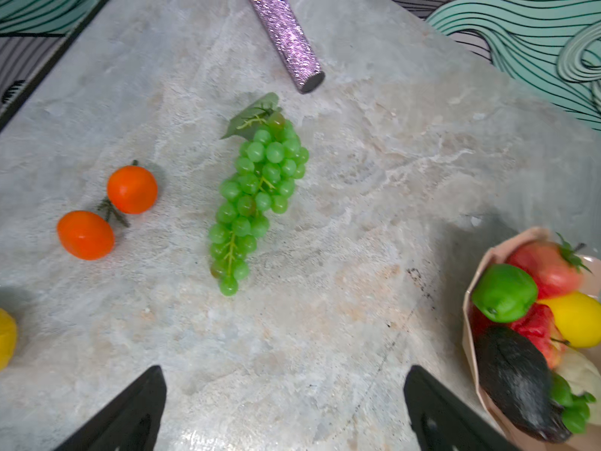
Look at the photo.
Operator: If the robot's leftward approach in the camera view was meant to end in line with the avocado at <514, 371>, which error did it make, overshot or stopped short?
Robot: Overshot.
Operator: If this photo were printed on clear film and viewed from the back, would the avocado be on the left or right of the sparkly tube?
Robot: Left.
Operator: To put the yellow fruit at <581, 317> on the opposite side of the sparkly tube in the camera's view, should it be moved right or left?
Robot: Left.
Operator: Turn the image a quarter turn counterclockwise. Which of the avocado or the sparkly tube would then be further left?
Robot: The sparkly tube.
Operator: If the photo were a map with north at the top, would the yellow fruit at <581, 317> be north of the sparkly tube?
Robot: No.
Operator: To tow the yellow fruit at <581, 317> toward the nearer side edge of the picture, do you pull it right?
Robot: Yes.
